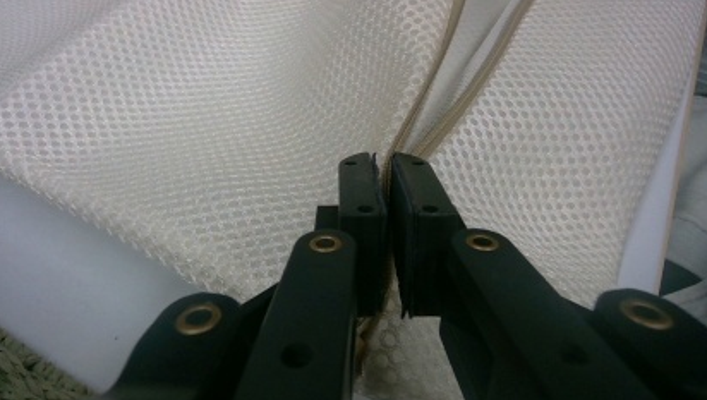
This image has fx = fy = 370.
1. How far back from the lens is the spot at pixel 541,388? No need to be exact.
around 5 cm
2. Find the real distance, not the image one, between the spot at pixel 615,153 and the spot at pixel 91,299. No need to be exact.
around 19 cm
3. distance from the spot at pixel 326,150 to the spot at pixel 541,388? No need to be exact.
around 11 cm
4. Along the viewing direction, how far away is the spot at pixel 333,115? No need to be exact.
around 15 cm
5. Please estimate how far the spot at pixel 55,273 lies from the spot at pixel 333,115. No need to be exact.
around 12 cm
